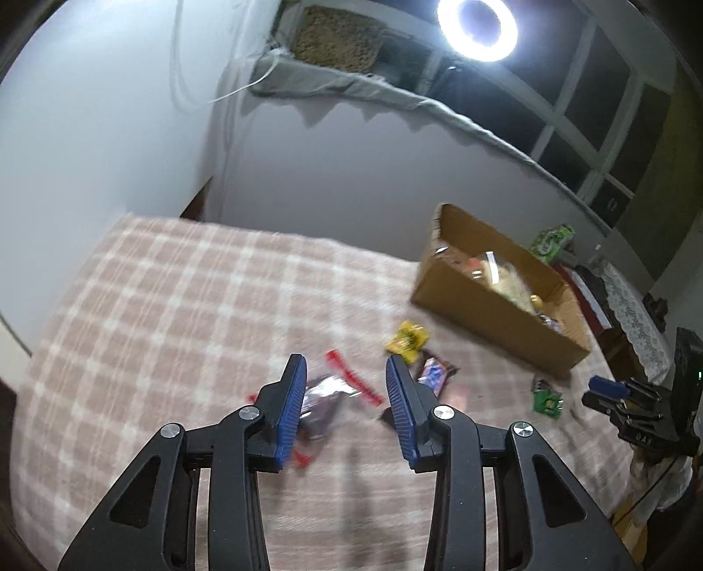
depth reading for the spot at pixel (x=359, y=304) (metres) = 0.257
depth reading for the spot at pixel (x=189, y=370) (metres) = 0.163
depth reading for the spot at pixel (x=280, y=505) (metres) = 0.121
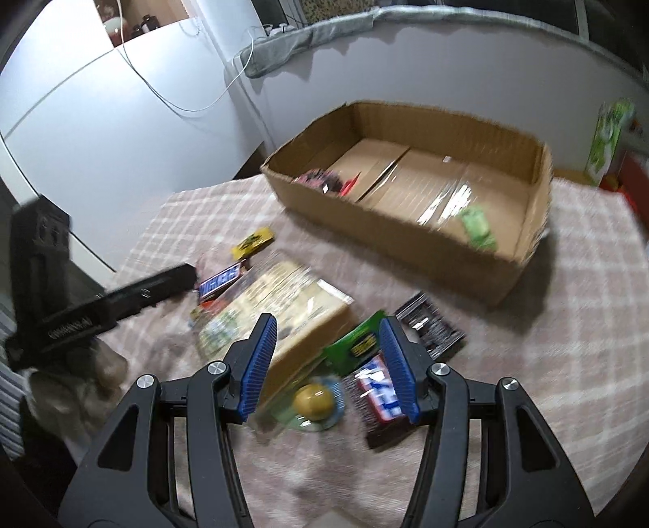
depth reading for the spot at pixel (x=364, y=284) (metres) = 0.203
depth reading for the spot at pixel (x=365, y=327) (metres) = 0.146
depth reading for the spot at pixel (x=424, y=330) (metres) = 0.157
